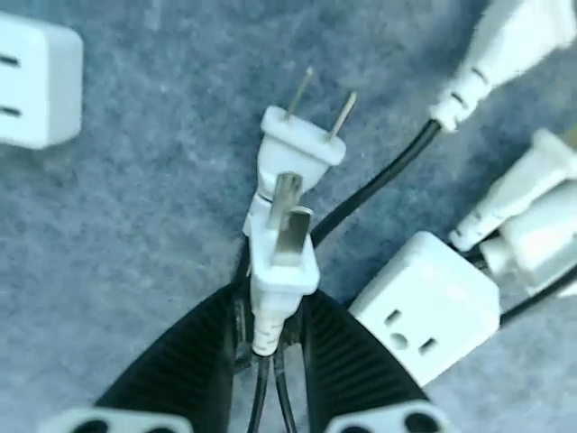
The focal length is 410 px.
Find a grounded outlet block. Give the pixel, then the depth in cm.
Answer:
(424, 308), 11.3 cm

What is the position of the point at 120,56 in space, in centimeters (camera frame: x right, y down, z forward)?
(-4.8, -4.4, 11.2)

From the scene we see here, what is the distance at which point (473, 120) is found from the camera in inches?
4.65

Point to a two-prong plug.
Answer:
(281,257)

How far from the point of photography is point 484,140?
12.0 centimetres

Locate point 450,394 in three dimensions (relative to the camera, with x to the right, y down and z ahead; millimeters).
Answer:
(59, 69, 159)

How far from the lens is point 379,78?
11.3 centimetres

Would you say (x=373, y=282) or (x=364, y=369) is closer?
(x=364, y=369)

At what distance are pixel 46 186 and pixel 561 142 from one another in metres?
0.15

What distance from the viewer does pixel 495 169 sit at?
124 millimetres

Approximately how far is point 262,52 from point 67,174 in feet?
0.23

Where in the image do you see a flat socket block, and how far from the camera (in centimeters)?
(36, 81), 9.6 centimeters

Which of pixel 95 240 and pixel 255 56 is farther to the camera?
pixel 95 240

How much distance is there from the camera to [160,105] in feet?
0.38

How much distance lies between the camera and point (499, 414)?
163mm

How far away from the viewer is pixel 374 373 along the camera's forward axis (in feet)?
0.29

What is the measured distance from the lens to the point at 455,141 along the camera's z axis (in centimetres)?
12.0

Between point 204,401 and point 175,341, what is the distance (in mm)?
18
